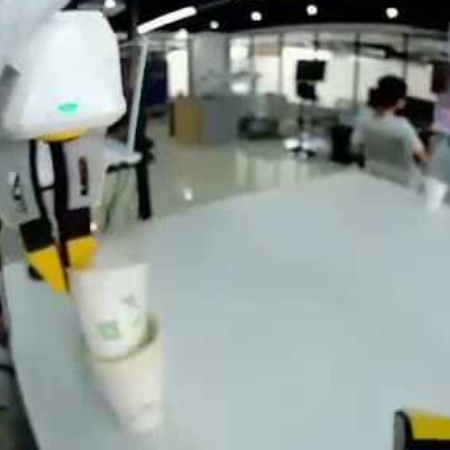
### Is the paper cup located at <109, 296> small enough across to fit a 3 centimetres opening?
no

